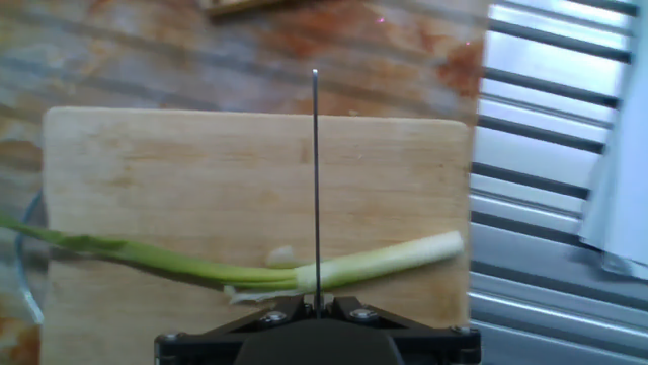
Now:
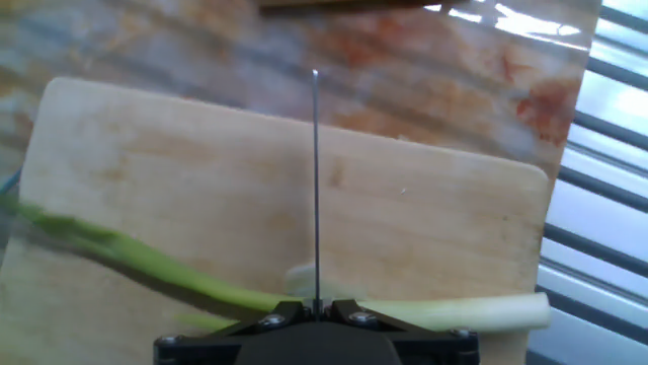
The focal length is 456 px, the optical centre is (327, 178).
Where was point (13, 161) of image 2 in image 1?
[31, 182]
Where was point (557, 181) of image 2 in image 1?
[477, 128]
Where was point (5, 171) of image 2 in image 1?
[23, 195]
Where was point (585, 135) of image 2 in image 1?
[496, 86]
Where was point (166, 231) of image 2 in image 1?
[175, 222]
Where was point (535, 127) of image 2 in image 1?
[455, 86]
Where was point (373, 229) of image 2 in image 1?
[339, 191]
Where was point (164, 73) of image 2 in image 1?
[141, 88]
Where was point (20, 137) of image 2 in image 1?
[31, 161]
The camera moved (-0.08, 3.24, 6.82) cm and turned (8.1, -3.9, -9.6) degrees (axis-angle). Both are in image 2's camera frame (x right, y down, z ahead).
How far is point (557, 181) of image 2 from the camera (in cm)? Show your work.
Match in image 1: (477, 128)
Lens distortion: small
Without the rotation = (477, 128) rotated by (-8.1, 3.9, 9.6) degrees = (513, 221)
Parallax in x = 513 - 557 = -44 px
Pixels from centre = 513 - 327 = 186 px
Depth = (focal length * move right - pixels from centre * move ahead) / parallax = (456 * (-0.08) - 186 * 6.82) / (-44) = (-36.48 - 1268.52) / (-44) = -1305 / (-44) = 29.7 cm
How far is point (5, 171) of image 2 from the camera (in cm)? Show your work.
Match in image 1: (23, 195)
Lens distortion: small
Without the rotation = (23, 195) rotated by (-8.1, 3.9, 9.6) degrees = (60, 211)
Parallax in x = 60 - 5 = 55 px
Pixels from centre = 60 - 327 = -267 px
Depth = (focal length * move right - pixels from centre * move ahead) / parallax = (456 * (-0.08) - (-267) * 6.82) / 55 = (-36.48 - (-1820.94)) / 55 = 1784.46 / 55 = 32.4 cm
